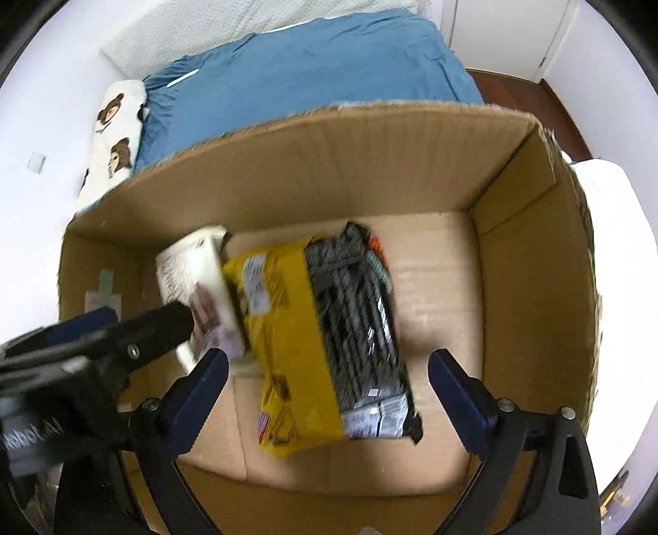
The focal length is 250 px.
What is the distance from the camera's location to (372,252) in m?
0.17

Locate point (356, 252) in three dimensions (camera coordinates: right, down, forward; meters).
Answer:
(0.019, -0.017, 0.169)

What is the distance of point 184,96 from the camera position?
2.244 ft

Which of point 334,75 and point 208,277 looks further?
point 334,75

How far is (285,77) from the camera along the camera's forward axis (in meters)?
0.62

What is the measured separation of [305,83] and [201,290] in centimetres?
72.7

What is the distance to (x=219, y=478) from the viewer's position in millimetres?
202

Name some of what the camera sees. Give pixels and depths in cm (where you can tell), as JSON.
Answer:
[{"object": "bear-print pillow", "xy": [115, 132]}, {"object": "open cardboard box", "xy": [535, 255]}, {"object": "white Franzzi snack pack", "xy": [193, 272]}, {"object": "yellow snack bag", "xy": [288, 342]}, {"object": "dark grey pack", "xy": [362, 329]}, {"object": "blue bedsheet", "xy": [313, 62], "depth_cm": 60.1}]

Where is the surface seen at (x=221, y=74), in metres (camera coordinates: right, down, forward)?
(-0.403, -0.764, 0.662)

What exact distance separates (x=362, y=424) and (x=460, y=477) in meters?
0.13

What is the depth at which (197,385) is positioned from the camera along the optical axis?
7.6 centimetres

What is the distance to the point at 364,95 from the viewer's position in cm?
56.8

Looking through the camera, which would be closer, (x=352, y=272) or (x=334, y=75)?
(x=352, y=272)

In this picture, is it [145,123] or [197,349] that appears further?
[145,123]

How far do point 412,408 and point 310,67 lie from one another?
35.06 inches

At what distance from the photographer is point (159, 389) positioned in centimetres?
22.7

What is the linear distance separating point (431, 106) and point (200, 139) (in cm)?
82.6

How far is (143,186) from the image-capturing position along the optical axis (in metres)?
0.12
